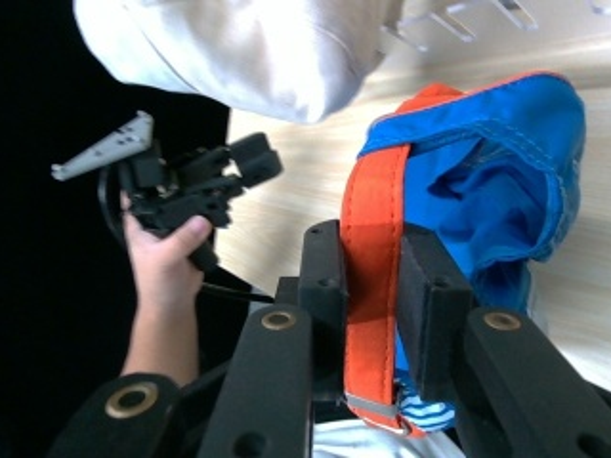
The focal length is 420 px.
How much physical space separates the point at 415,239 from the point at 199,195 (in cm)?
29.1

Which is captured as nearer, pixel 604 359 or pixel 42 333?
pixel 604 359

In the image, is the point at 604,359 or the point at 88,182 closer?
the point at 604,359

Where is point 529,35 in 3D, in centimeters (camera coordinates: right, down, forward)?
(13.7, -11.9, 24.4)

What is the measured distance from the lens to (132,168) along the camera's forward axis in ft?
1.150

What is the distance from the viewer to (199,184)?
0.378 m

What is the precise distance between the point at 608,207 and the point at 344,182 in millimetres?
227

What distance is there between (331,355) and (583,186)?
217mm

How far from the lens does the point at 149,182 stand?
356mm

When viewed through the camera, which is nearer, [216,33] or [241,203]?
[216,33]

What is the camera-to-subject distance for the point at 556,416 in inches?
1.94

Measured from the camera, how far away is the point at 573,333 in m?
0.227

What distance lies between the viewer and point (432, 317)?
76mm

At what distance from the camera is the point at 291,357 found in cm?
6.3

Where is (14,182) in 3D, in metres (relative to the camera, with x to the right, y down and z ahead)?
(-0.623, -0.101, 0.927)

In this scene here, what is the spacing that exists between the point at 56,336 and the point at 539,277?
3.487 feet

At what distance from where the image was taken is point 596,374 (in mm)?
217

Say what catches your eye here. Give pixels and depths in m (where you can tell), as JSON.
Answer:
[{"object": "blue crown", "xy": [489, 161]}, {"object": "orange-red back strap", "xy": [367, 203], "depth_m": 0.106}]
